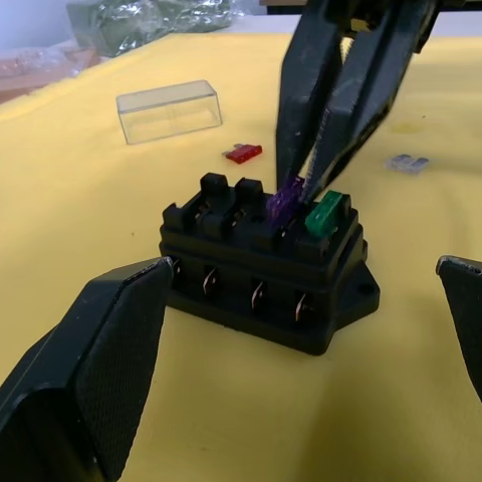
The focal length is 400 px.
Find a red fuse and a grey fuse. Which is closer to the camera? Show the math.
Red fuse: pixel (243, 153), depth ≈ 23.2 cm
Grey fuse: pixel (408, 164), depth ≈ 20.8 cm
Depths: 20.8 < 23.2
Closer to the camera: grey fuse
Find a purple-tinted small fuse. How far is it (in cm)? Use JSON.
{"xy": [284, 203], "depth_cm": 12.6}
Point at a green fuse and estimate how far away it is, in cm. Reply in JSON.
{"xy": [321, 213], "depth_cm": 11.8}
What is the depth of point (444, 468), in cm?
8.8
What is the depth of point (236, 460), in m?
0.10
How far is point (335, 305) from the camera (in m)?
0.12
